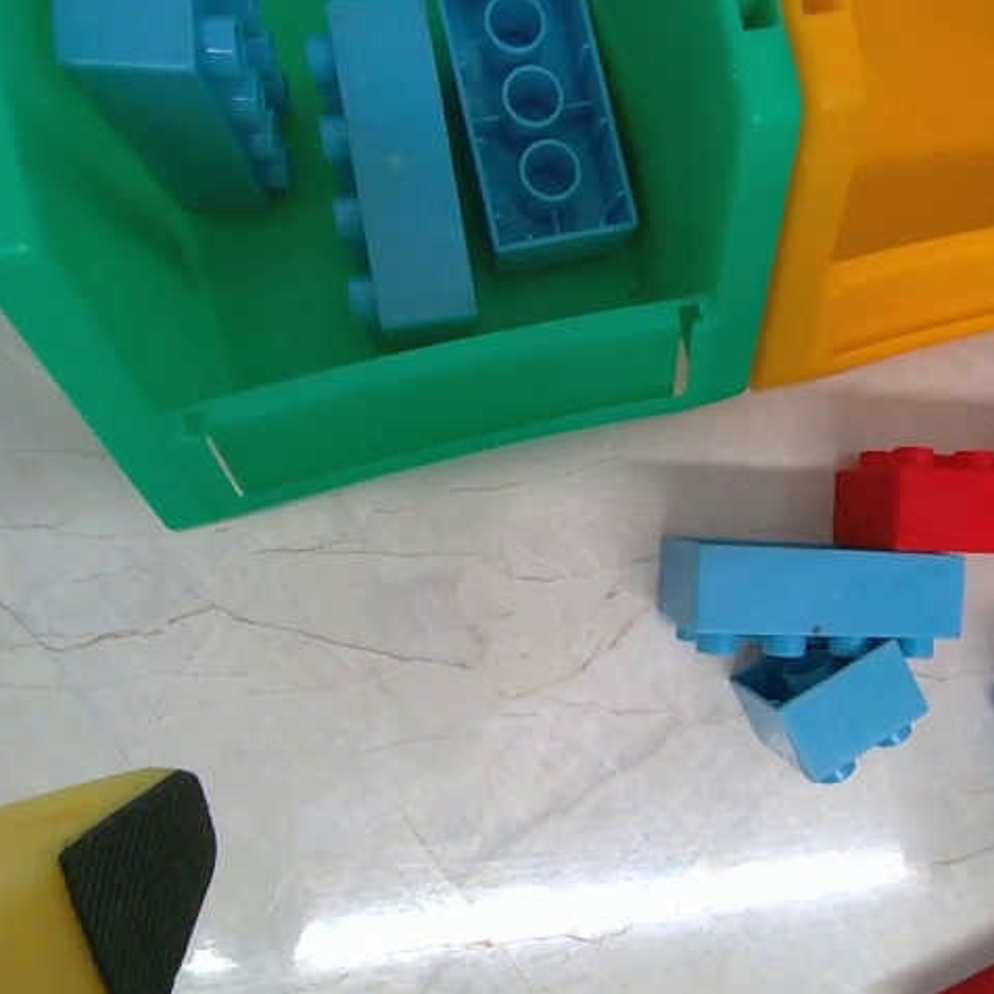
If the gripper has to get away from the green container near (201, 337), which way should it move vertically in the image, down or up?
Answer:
down
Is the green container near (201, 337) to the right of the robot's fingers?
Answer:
nope
